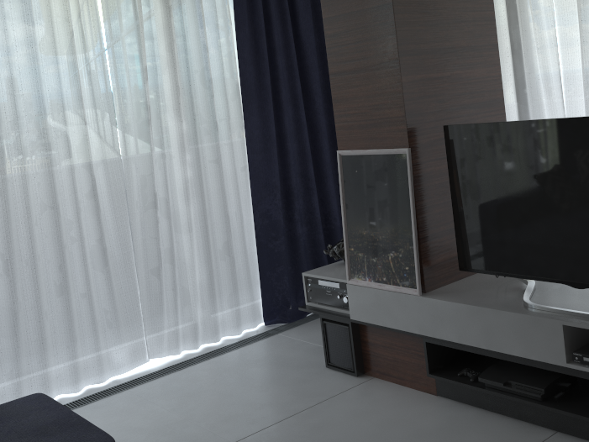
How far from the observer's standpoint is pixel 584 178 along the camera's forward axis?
119 inches

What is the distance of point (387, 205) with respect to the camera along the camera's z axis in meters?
3.66

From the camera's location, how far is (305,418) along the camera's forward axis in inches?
143

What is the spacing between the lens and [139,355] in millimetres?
4558

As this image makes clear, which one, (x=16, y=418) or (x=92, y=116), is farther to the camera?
(x=92, y=116)

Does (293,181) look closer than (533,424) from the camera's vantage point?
No

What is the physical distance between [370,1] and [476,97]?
2.57 ft

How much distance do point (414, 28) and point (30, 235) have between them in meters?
2.33

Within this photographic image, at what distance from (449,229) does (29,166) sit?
229 cm

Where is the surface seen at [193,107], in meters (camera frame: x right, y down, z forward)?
(-0.64, -0.72, 4.67)

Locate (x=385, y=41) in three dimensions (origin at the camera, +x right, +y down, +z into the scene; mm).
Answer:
(435, -855, 3481)

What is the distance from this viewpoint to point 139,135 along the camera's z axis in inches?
176

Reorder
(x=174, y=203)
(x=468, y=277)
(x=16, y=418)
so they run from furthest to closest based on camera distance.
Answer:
(x=174, y=203) > (x=468, y=277) > (x=16, y=418)

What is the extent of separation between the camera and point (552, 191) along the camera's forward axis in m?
3.14

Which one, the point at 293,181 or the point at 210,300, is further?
the point at 293,181

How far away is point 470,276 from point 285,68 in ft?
6.87

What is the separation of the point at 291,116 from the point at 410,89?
5.85 ft

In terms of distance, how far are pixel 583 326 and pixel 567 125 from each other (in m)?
0.80

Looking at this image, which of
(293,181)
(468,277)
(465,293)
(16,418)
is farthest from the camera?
(293,181)

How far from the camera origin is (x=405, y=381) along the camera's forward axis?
3.85m

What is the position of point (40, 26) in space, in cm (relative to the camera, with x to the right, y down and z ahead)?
(-143, -109, 407)

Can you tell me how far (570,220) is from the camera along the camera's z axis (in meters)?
3.11

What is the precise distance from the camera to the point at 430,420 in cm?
345
